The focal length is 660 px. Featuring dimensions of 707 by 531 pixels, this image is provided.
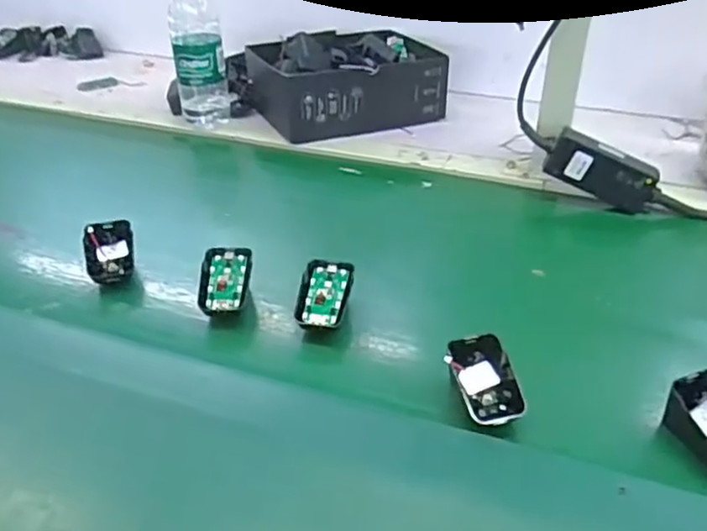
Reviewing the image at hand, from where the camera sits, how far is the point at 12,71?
115.1 centimetres

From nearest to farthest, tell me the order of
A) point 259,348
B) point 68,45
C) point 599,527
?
1. point 599,527
2. point 259,348
3. point 68,45

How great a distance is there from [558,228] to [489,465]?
1.462ft

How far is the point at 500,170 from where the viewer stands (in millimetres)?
815

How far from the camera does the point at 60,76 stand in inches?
44.51

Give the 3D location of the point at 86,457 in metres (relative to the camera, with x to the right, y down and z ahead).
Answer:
(-0.183, 0.131, 0.453)

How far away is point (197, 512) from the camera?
1.388 ft

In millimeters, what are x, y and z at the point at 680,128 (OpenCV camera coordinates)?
(459, -191, 927)

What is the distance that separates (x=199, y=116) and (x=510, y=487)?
70.3cm

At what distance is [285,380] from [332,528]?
0.14 meters

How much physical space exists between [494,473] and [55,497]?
0.944ft

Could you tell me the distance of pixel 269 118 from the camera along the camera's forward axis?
37.21 inches

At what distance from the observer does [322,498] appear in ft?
1.42

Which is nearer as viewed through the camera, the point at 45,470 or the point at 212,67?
the point at 45,470

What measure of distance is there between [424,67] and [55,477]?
69.1 centimetres

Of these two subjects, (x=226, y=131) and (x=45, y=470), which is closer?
(x=45, y=470)

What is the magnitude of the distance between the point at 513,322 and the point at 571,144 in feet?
0.90

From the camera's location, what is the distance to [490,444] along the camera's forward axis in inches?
18.07

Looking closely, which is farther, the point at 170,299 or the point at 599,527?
the point at 170,299

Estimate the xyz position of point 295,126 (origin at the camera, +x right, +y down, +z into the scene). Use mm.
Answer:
(-76, -183, 870)

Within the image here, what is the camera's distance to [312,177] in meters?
0.95

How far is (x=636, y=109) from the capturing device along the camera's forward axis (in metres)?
1.06

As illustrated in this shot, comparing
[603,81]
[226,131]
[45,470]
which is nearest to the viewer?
[45,470]
